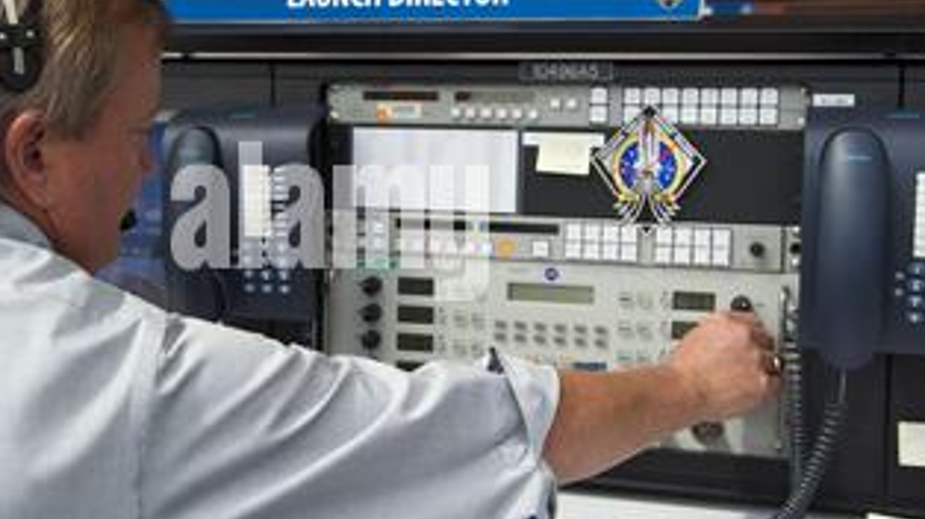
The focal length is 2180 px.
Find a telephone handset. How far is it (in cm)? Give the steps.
Position in the image: (846, 249)
Edges: (841, 367), (855, 128)
Span in the image = √((855 - 841)² + (367 - 128)²) = 239 px
Actual span ≈ 19.7 cm
Distance = focal length · actual span / span in the image = 2180 · 19.7 / 239 = 179.7 cm
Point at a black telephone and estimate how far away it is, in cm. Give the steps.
Position in the image: (245, 219)
Edges: (237, 110), (257, 331)
Span in the image = √((257 - 237)² + (331 - 110)²) = 222 px
Actual span ≈ 20.6 cm
Distance = focal length · actual span / span in the image = 2180 · 20.6 / 222 = 202.3 cm
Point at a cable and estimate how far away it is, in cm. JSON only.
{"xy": [793, 505], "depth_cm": 184.8}
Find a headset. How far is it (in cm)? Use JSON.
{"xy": [13, 28], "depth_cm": 152.8}
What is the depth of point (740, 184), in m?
1.93
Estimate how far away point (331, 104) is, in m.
2.07
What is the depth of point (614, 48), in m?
1.95
